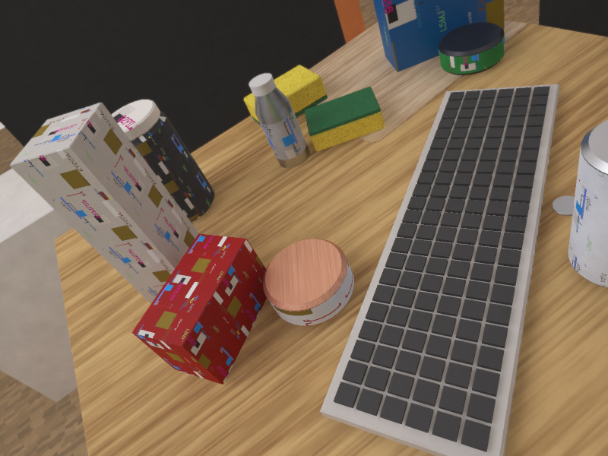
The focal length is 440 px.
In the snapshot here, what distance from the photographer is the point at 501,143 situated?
475 mm

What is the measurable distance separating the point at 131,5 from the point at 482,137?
750 mm

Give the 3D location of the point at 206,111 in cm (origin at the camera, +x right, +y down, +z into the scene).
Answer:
(-23.5, -28.1, 106.0)

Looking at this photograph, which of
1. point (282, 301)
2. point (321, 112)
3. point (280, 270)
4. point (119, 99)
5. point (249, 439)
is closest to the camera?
point (249, 439)

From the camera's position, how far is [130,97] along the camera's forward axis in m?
0.96

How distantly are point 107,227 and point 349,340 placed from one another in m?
0.25

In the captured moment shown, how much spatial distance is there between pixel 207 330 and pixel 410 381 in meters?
0.17

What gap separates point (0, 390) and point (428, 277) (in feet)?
6.89

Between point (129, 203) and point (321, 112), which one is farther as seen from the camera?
point (321, 112)

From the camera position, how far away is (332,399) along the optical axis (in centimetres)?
34.5

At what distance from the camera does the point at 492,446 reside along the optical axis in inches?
11.31

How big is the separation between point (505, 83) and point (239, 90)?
0.67 metres

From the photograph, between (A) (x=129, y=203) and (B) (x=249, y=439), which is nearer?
(B) (x=249, y=439)

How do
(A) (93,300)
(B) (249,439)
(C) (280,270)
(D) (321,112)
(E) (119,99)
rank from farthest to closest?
(E) (119,99) > (D) (321,112) > (A) (93,300) > (C) (280,270) > (B) (249,439)

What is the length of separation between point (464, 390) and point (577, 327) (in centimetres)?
10.2

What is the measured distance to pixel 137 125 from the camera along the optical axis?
491 mm

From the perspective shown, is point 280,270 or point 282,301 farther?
point 280,270

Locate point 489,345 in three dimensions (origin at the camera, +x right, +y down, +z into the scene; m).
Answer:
(0.140, 0.089, 0.332)

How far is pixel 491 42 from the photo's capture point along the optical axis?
1.888 ft

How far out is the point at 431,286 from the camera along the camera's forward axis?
0.38m

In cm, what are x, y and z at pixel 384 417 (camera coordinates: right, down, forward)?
(5.9, 13.7, 31.9)

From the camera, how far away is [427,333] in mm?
356

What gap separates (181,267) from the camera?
421 millimetres
